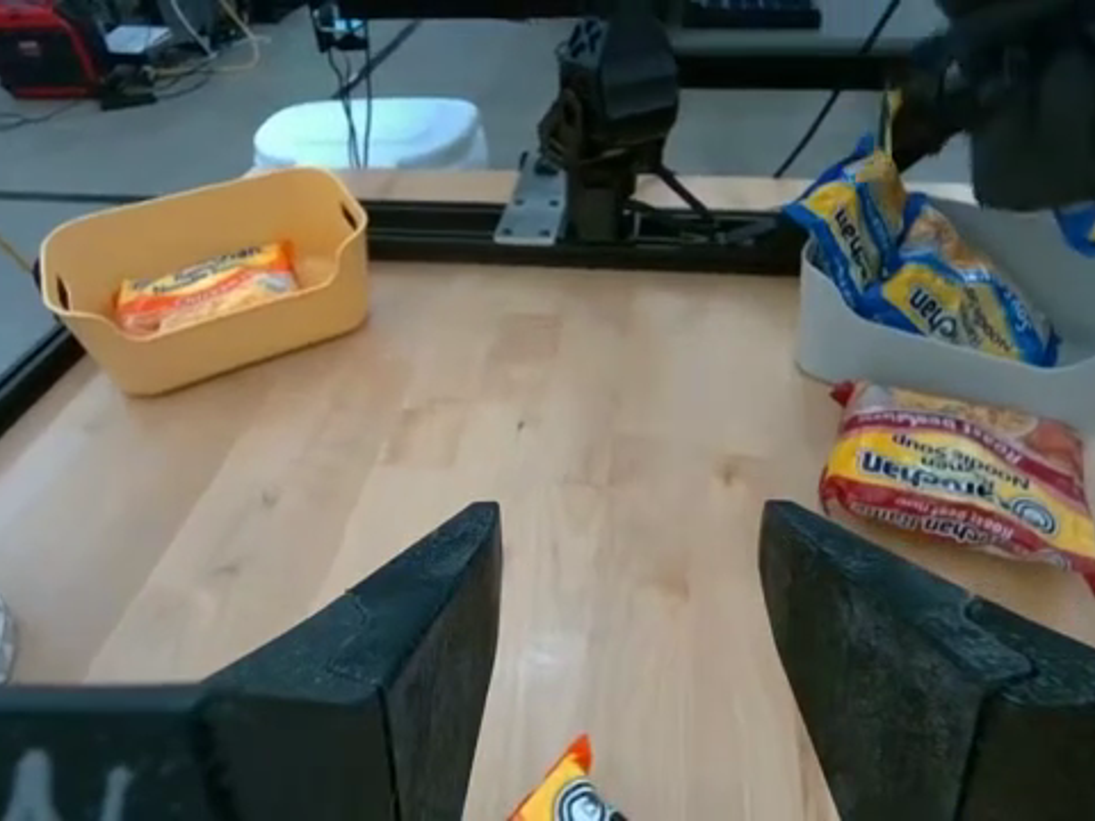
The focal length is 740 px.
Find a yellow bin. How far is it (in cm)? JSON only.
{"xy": [135, 240], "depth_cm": 53.8}
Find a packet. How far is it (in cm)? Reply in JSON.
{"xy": [952, 470], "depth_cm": 37.0}
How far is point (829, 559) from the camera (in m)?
0.084
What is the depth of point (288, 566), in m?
0.386
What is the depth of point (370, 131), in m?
1.387
